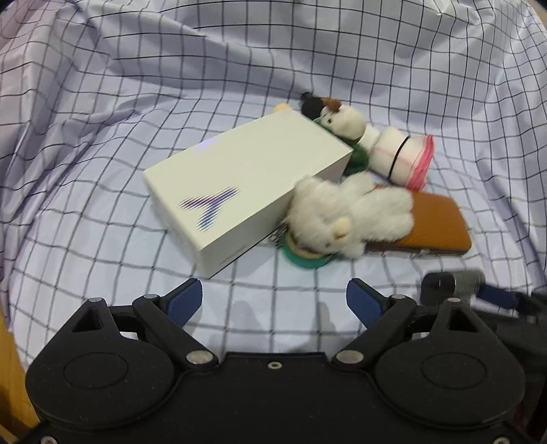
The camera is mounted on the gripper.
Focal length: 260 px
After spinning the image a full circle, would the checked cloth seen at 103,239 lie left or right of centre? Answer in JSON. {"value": "left"}
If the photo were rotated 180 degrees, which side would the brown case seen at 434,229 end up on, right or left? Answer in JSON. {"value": "left"}
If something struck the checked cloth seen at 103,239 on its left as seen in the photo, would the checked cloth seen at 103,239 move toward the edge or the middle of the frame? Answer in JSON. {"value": "the middle"}
